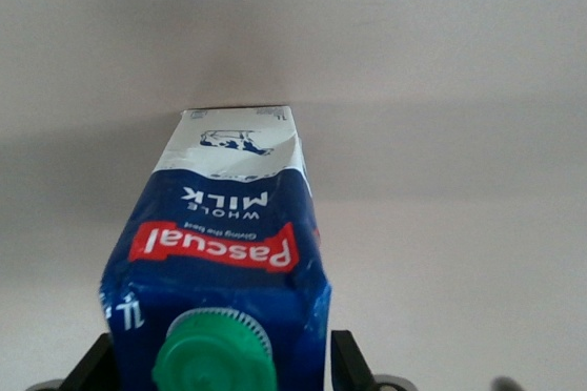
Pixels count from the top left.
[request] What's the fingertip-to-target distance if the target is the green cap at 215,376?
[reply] About 48 mm.
